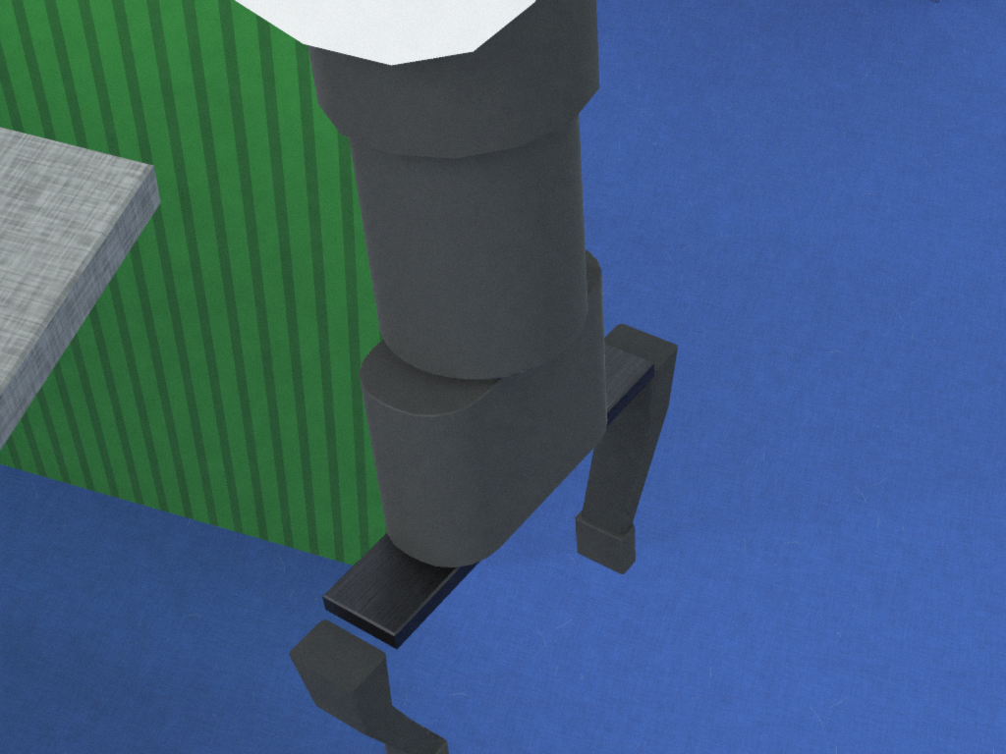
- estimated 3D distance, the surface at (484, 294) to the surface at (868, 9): 2.12 meters.
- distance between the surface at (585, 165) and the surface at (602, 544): 1.64 meters.
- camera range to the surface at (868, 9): 2.32 meters.
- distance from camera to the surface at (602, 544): 0.48 meters.
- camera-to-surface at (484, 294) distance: 0.34 meters.
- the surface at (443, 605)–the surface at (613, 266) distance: 0.54 meters.
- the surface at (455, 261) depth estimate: 0.33 meters.
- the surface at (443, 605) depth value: 1.64 meters.
